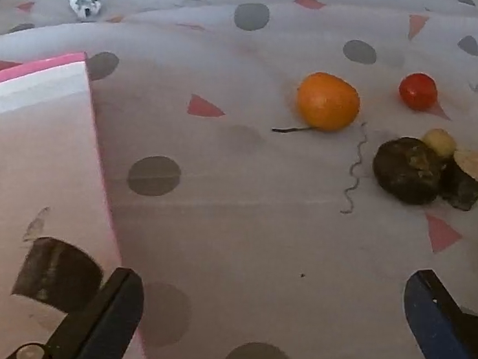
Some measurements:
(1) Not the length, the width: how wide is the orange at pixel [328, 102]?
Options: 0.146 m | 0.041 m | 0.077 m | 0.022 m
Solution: 0.041 m
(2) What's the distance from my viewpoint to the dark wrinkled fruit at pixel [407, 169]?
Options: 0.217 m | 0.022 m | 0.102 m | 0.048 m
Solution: 0.217 m
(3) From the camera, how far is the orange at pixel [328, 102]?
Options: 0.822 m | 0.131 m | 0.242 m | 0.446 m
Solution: 0.242 m
